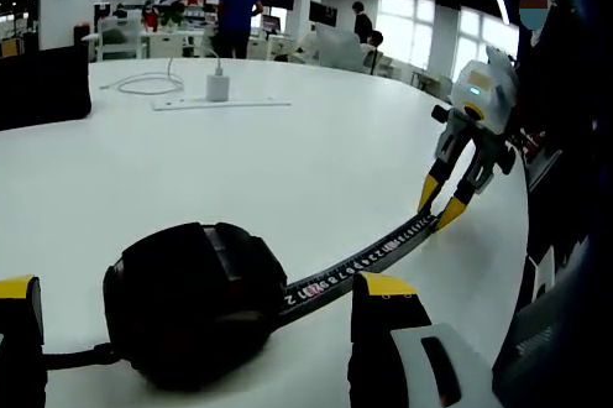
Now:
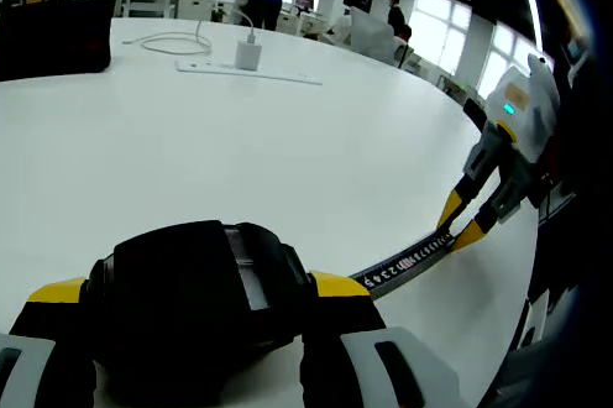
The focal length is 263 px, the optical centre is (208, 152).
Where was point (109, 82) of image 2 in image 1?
[91, 127]
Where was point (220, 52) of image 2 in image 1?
[192, 87]
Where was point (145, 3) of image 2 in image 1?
[117, 44]
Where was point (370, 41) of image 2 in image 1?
[338, 53]
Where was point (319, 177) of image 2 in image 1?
[293, 189]
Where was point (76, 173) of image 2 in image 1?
[73, 211]
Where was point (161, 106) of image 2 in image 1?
[142, 145]
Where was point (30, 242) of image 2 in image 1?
[39, 274]
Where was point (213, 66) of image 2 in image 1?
[186, 101]
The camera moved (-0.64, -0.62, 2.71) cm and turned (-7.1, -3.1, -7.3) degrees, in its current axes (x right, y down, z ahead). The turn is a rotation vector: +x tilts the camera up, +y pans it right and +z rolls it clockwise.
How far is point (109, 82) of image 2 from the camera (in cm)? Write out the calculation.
In image 1: (91, 127)
Lens distortion: too large to triangulate
Estimated depth: about 35.3 cm
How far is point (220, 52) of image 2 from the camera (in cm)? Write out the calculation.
In image 1: (192, 87)
Lens distortion: small
With the camera's turn undone = (192, 87) rotated by (7.1, 3.1, 7.3) degrees = (217, 51)
Parallax in x = 217 - 220 = -3 px, too small to triangulate
Estimated depth: about 55.5 cm
